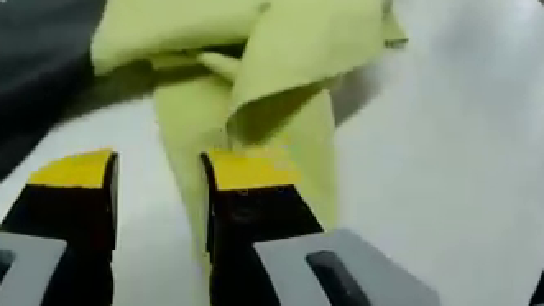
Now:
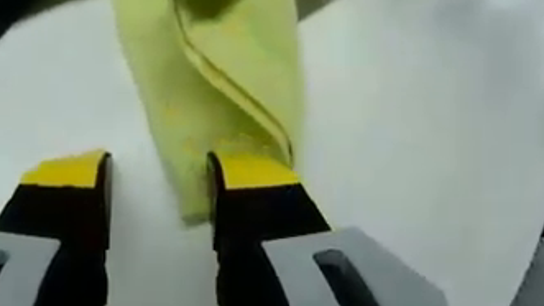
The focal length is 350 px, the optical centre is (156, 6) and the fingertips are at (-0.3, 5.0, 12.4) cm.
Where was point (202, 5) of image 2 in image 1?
[250, 131]
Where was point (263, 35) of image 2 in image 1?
[305, 160]
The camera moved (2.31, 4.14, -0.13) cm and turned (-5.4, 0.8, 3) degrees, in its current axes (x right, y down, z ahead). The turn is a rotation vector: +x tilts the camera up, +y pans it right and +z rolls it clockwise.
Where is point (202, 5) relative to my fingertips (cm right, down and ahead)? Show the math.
In image 1: (250, 131)
Lens distortion: too large to triangulate
Depth ≈ 15.6 cm
Right of the camera = (x - centre x) * depth / focal length = (202 - 156) * 15.6 / 350 = 2.1 cm
Down from the camera = (y - centre y) * depth / focal length = (5 - 6) * 15.6 / 350 = 0.0 cm
Offset = (right, down, depth) - fingertips = (2.1, 0.0, 15.6) - (-0.3, 5.0, 12.4) = (2.4, -5.0, 3.2) cm
Would closing now pinch that exact spot? no
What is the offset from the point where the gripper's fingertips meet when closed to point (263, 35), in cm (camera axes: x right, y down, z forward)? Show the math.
In image 1: (305, 160)
Lens distortion: too large to triangulate
Depth ≈ 14.8 cm
Right of the camera ≈ 4.7 cm
Down from the camera ≈ 1.3 cm
Offset = (right, down, depth) - fingertips = (4.7, 1.3, 14.8) - (-0.3, 5.0, 12.4) = (5.0, -3.7, 2.4) cm
Would closing now pinch that exact spot? no
